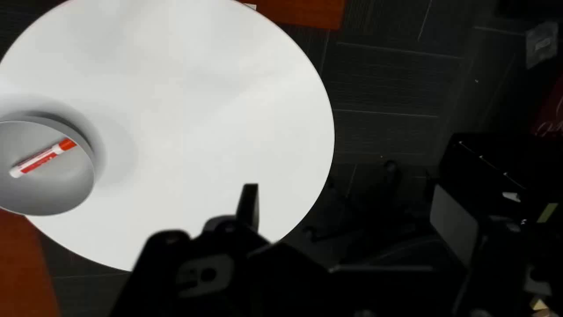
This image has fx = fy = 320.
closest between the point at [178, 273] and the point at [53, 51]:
point at [178, 273]
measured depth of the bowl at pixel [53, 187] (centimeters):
55.9
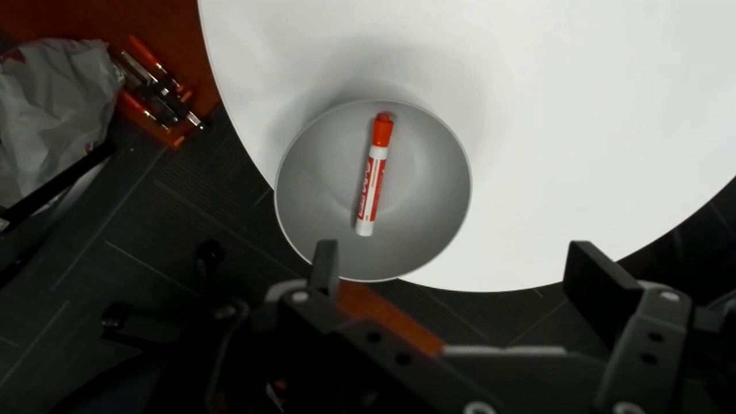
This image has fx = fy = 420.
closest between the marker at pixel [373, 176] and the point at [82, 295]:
marker at pixel [373, 176]
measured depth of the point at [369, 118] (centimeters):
38.8
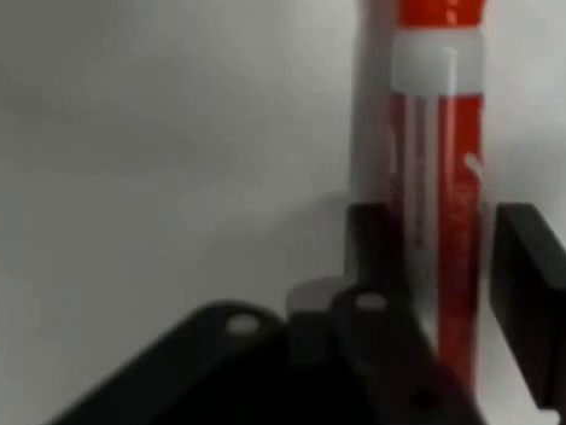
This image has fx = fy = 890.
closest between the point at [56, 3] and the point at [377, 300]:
point at [377, 300]
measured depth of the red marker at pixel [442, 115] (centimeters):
15.3
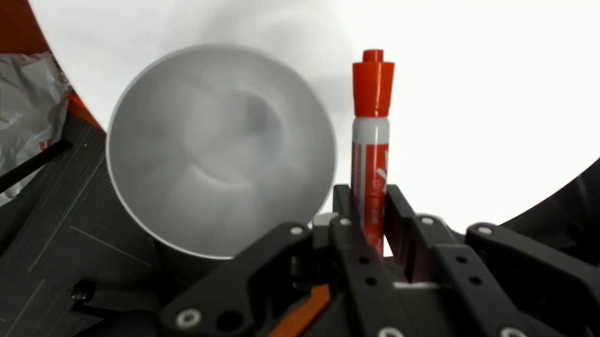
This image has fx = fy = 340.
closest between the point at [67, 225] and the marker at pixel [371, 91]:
marker at pixel [371, 91]
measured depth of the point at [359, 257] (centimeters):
9.9
